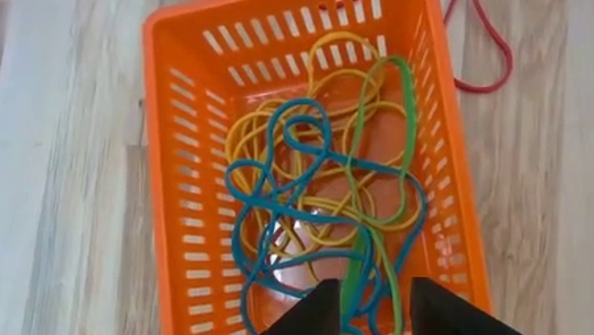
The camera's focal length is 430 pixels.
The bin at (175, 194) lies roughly 10 centimetres from the fingertips.
